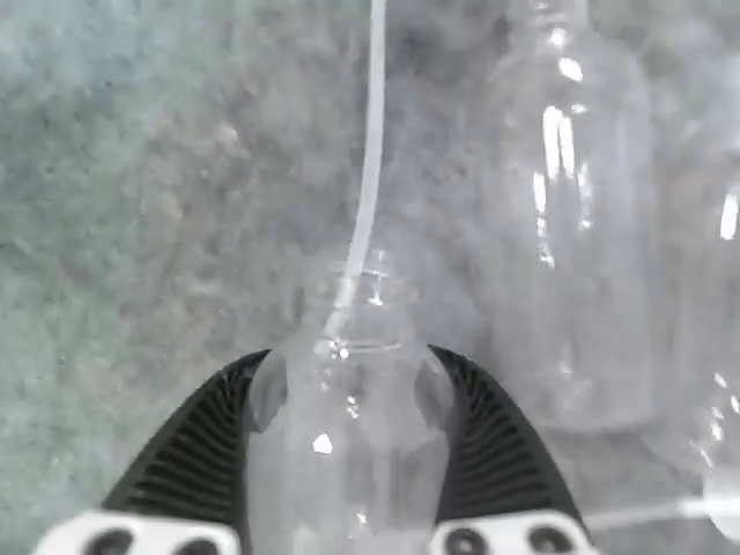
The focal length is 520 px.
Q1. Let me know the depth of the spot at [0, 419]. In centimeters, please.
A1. The camera is 15.3 centimeters from the spot at [0, 419].

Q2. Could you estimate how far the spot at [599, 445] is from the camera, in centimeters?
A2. 16.8 centimeters, roughly.

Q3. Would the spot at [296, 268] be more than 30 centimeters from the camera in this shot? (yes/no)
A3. No.

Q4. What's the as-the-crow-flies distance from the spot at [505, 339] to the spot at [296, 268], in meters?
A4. Best guess: 0.068 meters.

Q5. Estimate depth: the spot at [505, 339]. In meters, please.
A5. Roughly 0.161 meters.

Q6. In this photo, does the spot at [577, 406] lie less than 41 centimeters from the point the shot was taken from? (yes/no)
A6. Yes.

